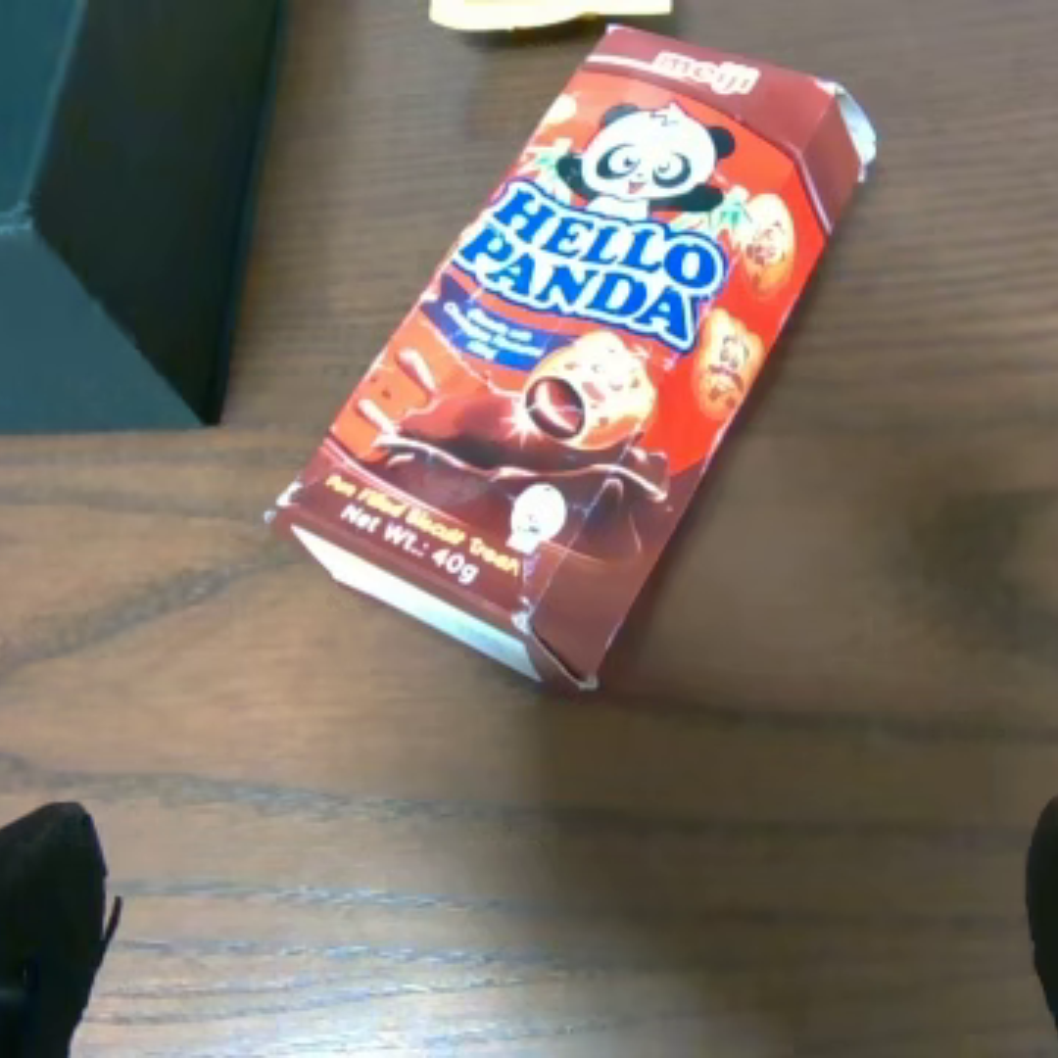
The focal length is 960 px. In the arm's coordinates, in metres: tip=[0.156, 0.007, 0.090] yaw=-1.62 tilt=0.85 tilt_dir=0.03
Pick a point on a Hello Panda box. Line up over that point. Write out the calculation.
Hello Panda box: at (489, 495)
Where the gripper would land: (595, 911)
Offset right in the image ≈ -0.017 m
Offset up in the image ≈ 0.070 m
Image right, in the arm's axes = (cos(yaw), sin(yaw)) = (cos(-1.62), sin(-1.62)) = (-0.049, -0.999)
Image up, in the arm's axes = (-sin(yaw), cos(yaw)) = (0.999, -0.049)
Move = offset right · image right + offset up · image up = -0.017 · (-0.049, -0.999) + 0.070 · (0.999, -0.049) = (0.071, 0.014) m
Target = tip + move = (0.156, 0.007) + (0.071, 0.014) = (0.227, 0.021) m
Length of the move = √(0.071² + 0.014²) = 0.072 m
Already lined up (within 0.02 m)? 0.072 ≥ 0.02, so no
